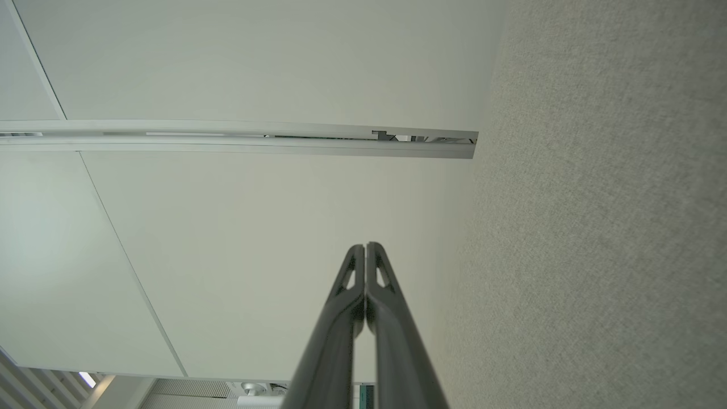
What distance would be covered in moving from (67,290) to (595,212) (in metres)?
1.215

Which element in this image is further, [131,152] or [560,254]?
[131,152]

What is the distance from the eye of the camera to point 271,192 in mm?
657

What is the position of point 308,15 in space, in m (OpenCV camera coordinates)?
(-0.094, -0.341, 0.502)

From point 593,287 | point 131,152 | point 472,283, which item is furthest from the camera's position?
point 131,152

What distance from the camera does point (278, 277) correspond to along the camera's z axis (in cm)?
77.3

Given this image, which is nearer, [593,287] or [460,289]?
[593,287]

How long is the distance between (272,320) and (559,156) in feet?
2.821

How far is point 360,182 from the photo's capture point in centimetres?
64.3

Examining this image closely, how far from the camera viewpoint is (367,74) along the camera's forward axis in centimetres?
54.7

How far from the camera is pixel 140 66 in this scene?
540 millimetres

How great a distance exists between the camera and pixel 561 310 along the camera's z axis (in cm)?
19.2

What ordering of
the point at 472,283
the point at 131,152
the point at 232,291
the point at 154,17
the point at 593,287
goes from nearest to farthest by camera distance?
the point at 593,287 → the point at 472,283 → the point at 154,17 → the point at 131,152 → the point at 232,291

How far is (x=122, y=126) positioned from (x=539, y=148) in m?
0.766

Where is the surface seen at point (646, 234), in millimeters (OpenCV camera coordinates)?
(145, 16, 136)

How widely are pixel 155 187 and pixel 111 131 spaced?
14.8cm

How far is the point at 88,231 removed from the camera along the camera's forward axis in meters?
0.701

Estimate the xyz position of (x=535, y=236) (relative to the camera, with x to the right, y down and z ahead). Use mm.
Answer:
(144, 27, 227)

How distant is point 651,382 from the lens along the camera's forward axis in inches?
5.01

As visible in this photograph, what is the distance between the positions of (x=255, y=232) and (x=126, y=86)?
407 mm

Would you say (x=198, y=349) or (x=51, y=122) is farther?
(x=198, y=349)

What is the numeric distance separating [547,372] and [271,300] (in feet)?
2.445

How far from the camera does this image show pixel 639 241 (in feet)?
0.457
